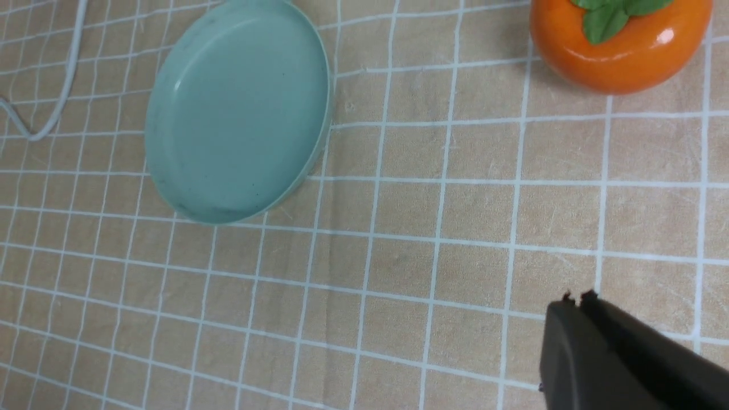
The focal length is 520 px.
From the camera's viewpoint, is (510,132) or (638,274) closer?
(638,274)

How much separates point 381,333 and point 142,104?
32.6cm

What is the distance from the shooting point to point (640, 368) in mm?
85

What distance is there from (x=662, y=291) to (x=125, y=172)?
1.475ft

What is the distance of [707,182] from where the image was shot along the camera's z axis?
0.892 ft

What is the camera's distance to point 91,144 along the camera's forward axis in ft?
1.704

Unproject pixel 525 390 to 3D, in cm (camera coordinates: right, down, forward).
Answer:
(8.5, 10.0, 29.5)

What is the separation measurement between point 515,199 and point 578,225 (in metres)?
0.039

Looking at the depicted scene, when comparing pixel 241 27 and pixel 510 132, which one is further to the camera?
pixel 241 27

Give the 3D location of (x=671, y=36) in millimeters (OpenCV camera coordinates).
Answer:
(141, -85, 247)

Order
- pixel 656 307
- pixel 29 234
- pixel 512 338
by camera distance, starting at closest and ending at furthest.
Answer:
pixel 656 307 → pixel 512 338 → pixel 29 234

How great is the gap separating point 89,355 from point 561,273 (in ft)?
1.363

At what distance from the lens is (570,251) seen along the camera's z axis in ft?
0.975

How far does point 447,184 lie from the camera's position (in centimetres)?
33.9

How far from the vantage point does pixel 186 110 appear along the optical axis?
447mm

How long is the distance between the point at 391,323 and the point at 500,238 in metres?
0.090

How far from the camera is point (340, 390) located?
349 mm

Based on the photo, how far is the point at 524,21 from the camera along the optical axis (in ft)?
1.094

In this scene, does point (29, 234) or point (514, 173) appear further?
point (29, 234)

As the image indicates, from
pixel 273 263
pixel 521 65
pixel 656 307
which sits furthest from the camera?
pixel 273 263

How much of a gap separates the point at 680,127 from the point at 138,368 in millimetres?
436

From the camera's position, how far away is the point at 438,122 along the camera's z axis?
35.0 cm

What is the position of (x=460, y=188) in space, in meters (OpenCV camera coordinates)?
(0.055, -0.017, 0.334)
